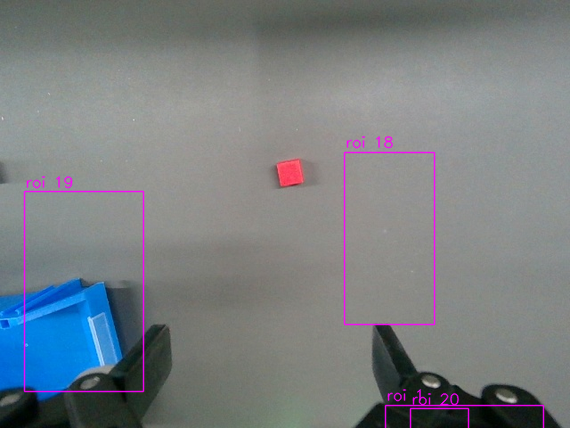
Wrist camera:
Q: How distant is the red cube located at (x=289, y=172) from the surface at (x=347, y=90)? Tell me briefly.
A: Roughly 0.155 meters.
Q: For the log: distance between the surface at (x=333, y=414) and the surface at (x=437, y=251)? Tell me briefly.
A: Close to 0.367 meters.
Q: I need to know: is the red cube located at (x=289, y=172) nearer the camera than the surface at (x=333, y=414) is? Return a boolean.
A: True
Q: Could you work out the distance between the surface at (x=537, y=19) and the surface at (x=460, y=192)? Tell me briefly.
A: approx 0.266 meters
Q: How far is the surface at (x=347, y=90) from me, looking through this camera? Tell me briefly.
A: Roughly 0.533 meters from the viewpoint.
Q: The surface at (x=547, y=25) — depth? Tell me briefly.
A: About 0.495 meters.
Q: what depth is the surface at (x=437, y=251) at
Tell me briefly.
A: Approximately 0.576 meters.
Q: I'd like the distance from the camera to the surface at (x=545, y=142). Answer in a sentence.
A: I'd estimate 0.529 meters.
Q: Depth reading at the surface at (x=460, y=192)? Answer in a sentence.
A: The surface at (x=460, y=192) sits about 0.553 meters away.
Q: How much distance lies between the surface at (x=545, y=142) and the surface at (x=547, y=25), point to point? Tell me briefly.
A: Somewhere around 0.168 meters.
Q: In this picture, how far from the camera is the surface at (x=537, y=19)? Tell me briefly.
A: 0.495 meters or so.
